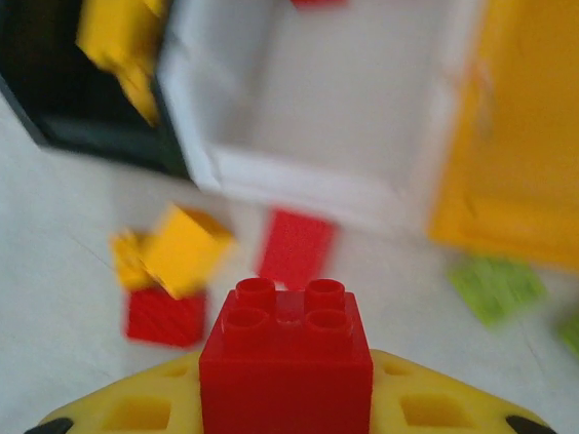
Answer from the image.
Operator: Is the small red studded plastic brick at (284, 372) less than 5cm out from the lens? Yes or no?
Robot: No
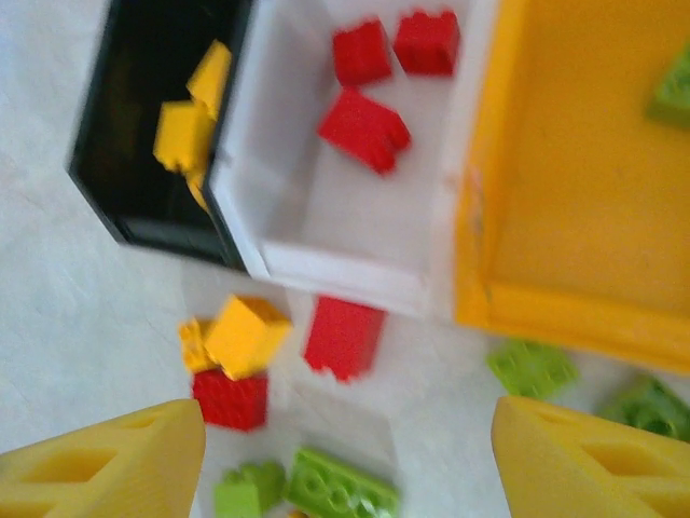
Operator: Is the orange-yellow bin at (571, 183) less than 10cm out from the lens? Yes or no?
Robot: No
